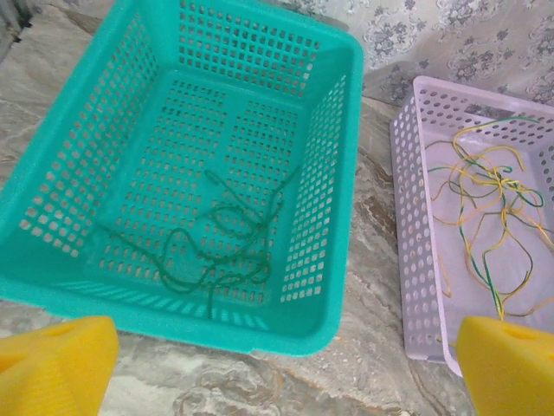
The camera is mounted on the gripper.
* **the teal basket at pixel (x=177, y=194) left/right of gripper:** left
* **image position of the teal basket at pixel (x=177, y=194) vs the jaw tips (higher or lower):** higher
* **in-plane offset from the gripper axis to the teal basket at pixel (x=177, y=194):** left: 12cm, down: 8cm
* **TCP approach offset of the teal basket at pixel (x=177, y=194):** 28cm
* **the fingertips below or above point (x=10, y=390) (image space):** above
